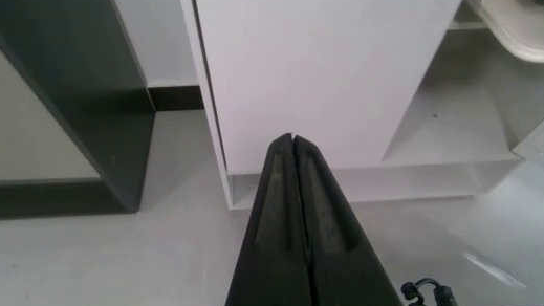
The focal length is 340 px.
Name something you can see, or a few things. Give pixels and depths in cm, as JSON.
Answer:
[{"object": "dark panel", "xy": [56, 63], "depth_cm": 37.9}, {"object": "dark skirting board", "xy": [177, 101], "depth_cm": 72.0}]

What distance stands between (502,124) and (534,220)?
0.21 meters

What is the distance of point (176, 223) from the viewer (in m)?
0.60

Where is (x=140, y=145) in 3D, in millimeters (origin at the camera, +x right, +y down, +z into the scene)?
(-246, -15, 637)

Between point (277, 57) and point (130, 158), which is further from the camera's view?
point (130, 158)

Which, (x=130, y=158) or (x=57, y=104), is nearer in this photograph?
(x=57, y=104)

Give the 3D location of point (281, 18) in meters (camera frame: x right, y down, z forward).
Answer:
(0.008, -0.118, 0.303)

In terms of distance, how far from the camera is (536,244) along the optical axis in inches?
23.12

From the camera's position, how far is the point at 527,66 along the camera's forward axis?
488mm

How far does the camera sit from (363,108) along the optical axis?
0.41 metres

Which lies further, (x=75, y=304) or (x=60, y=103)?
(x=75, y=304)

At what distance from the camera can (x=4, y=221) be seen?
58.6 cm

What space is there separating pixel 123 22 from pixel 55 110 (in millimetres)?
266

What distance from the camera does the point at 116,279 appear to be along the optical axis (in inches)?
21.34

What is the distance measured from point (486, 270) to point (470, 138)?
22.2 cm

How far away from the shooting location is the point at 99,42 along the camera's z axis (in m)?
0.49

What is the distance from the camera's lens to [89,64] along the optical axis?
45.8 cm

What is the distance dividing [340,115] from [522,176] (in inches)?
18.65
